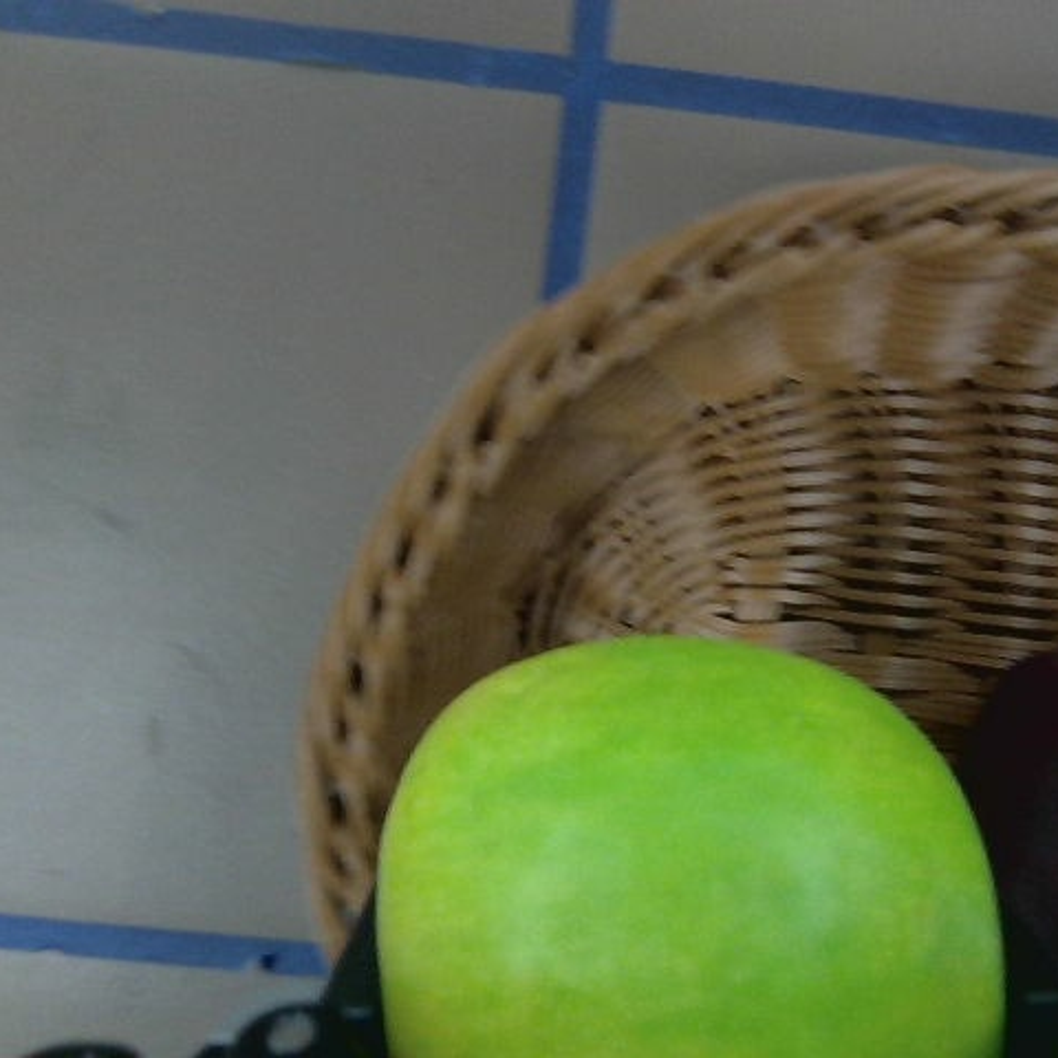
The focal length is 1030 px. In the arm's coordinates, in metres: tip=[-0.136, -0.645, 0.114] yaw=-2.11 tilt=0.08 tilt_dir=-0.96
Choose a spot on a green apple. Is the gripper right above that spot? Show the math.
Green apple: at (664, 847)
Where the gripper would land: (672, 898)
Error right in the picture ~ -0.003 m
Error up in the picture ~ 0.015 m
Picture right, in the arm's axes = (cos(yaw), sin(yaw)) = (cos(-2.11), sin(-2.11)) = (-0.513, -0.858)
Picture up, in the arm's axes = (-sin(yaw), cos(yaw)) = (0.858, -0.513)
Move = error right * picture right + error up * picture up = -0.003 * (-0.513, -0.858) + 0.015 * (0.858, -0.513) = (0.014, -0.005) m
Target = tip + move = (-0.136, -0.645) + (0.014, -0.005) = (-0.122, -0.650) m
Length of the move = sqrt(0.014**2 + (-0.005)**2) = 0.015 m
Lined up (within 0.02 m)? 0.015 < 0.02, so yes
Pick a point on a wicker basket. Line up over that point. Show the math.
Wicker basket: at (913, 428)
Where the gripper would land: (672, 898)
Error right in the picture ~ 0.073 m
Error up in the picture ~ 0.078 m
Picture right, in the arm's axes = (cos(yaw), sin(yaw)) = (cos(-2.11), sin(-2.11)) = (-0.513, -0.858)
Picture up, in the arm's axes = (-sin(yaw), cos(yaw)) = (0.858, -0.513)
Move = error right * picture right + error up * picture up = 0.073 * (-0.513, -0.858) + 0.078 * (0.858, -0.513) = (0.029, -0.103) m
Target = tip + move = (-0.136, -0.645) + (0.029, -0.103) = (-0.107, -0.748) m
Length of the move = sqrt(0.029**2 + (-0.103)**2) = 0.107 m
Lined up already (within 0.02 m)? 0.107 >= 0.02, so no
